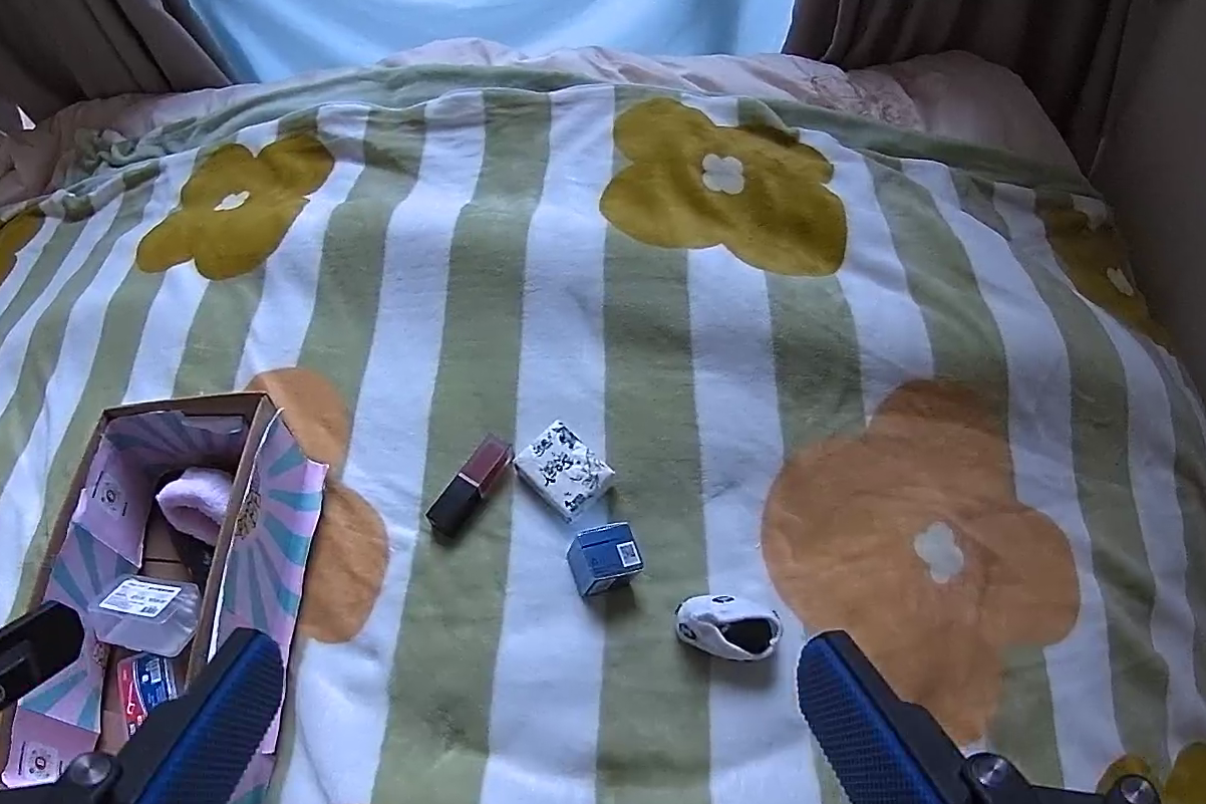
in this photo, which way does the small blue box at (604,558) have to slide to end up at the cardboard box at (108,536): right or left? left
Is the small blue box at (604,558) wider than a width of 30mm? yes
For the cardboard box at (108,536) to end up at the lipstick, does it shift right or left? right
